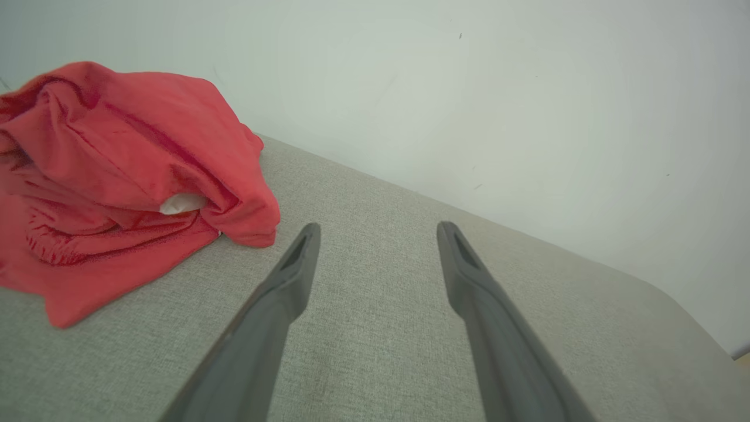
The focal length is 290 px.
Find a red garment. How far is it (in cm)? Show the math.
Location: (120, 139)
Edge pixels: (71, 64), (156, 277)
Apparent span = √((156 − 71)² + (277 − 64)²) = 229 px
Actual span ≈ 13.6 cm
Depth = focal length × actual span ÷ apparent span = 290 × 13.6 ÷ 229 = 17.2 cm
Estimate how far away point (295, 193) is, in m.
0.328
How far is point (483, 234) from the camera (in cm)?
42.4
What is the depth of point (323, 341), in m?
0.201
